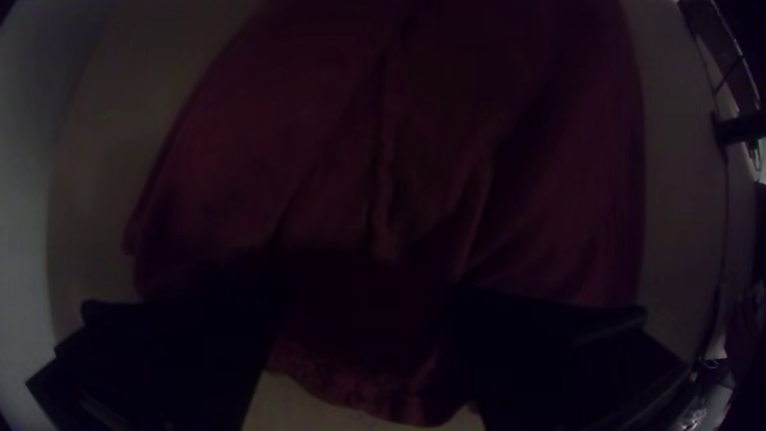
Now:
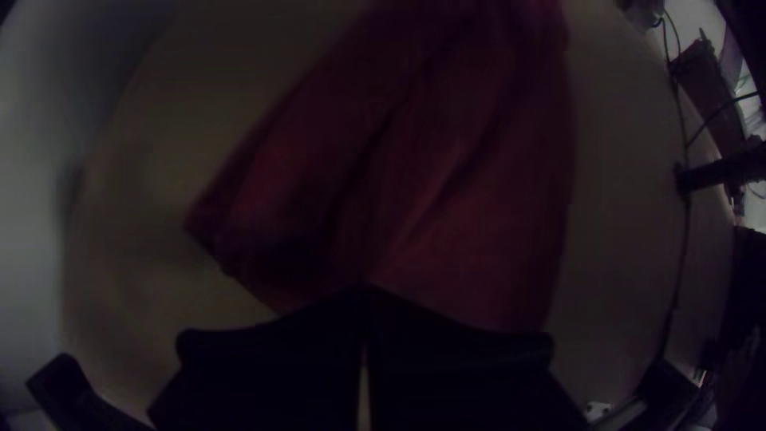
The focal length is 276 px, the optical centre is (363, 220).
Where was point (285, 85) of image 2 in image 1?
[226, 35]
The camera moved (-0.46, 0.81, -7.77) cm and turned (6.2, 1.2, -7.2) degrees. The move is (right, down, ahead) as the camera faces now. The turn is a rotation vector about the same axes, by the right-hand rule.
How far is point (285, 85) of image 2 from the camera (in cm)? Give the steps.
Same point in image 1: (226, 35)
Lens distortion: too large to triangulate
Estimated depth ≈ 21.3 cm
